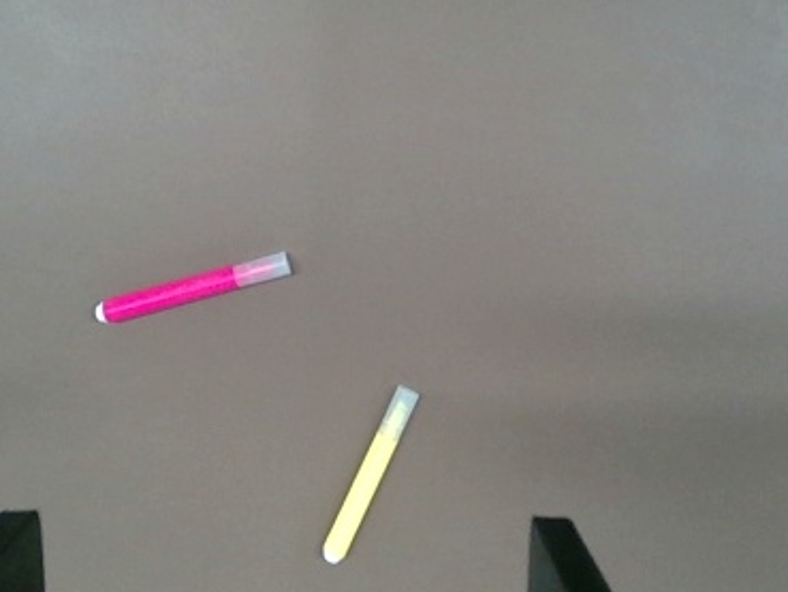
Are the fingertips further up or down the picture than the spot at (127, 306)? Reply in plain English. The fingertips are further down in the picture.
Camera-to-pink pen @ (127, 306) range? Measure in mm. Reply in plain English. The pink pen @ (127, 306) sits 553 mm from the camera.
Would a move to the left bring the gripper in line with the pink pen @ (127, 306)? yes
